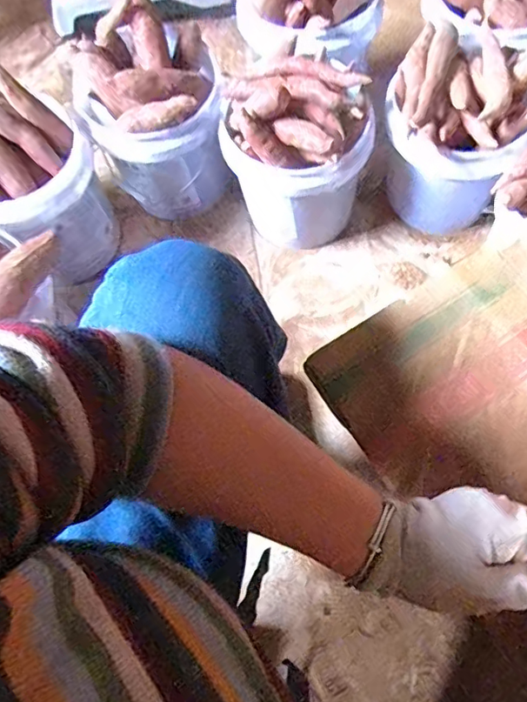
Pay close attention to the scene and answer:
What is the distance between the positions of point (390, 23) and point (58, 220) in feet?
2.612

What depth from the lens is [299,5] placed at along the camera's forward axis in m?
0.776

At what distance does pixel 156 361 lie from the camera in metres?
0.299

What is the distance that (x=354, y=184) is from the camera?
868 mm

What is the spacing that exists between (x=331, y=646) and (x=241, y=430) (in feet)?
1.591

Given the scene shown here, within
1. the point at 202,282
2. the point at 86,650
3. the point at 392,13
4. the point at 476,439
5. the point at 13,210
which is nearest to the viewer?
the point at 86,650

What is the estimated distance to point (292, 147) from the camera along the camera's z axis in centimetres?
71.2

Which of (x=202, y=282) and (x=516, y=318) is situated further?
(x=516, y=318)

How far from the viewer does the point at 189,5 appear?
1082 millimetres

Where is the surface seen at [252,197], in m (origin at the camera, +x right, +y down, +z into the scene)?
(-0.014, -0.242, 0.871)

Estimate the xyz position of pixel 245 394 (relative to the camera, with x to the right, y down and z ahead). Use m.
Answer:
(-0.010, 0.027, 0.320)

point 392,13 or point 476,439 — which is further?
point 392,13

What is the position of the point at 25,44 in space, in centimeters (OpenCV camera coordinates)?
(-45.4, -58.5, 112.8)

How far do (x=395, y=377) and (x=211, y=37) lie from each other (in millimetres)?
903

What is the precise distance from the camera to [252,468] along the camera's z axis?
334 millimetres

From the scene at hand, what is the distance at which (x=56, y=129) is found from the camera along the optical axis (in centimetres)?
78.6

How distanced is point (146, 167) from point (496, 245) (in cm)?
52.2

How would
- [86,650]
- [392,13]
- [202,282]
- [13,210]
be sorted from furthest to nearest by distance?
[392,13], [13,210], [202,282], [86,650]

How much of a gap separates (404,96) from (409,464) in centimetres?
52.3

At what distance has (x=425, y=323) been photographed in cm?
47.2

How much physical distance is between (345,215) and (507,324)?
0.459 metres

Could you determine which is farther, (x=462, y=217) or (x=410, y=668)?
(x=462, y=217)

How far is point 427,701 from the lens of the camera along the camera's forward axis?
620mm
